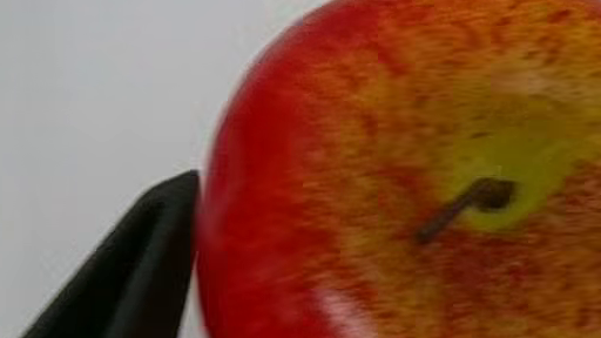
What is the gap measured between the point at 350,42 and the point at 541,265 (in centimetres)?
3.7

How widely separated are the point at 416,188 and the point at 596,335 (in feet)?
0.088

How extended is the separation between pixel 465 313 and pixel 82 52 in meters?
0.136

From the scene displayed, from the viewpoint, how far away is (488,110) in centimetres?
9.2

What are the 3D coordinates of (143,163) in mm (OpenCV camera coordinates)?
(-35, -1, 177)

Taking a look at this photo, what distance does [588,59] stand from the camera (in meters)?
0.095

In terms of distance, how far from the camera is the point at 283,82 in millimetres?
97

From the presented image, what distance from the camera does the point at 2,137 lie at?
18.2cm

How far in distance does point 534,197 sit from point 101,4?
0.459ft

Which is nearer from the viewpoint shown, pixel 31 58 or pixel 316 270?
pixel 316 270

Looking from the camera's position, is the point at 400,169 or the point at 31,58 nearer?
the point at 400,169

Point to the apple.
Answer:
(473, 271)

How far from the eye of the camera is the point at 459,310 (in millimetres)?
84

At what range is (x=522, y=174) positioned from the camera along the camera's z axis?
0.090m

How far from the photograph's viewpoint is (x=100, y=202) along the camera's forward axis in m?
0.174

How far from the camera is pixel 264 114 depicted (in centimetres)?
9.6

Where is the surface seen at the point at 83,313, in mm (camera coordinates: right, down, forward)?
(-27, 19, 98)
